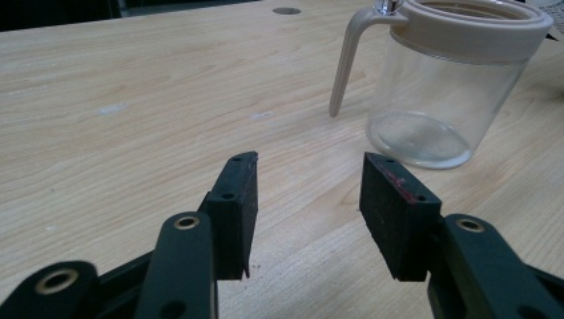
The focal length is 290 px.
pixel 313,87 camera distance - 28 cm
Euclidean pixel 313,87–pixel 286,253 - 18 cm
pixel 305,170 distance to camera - 19 cm
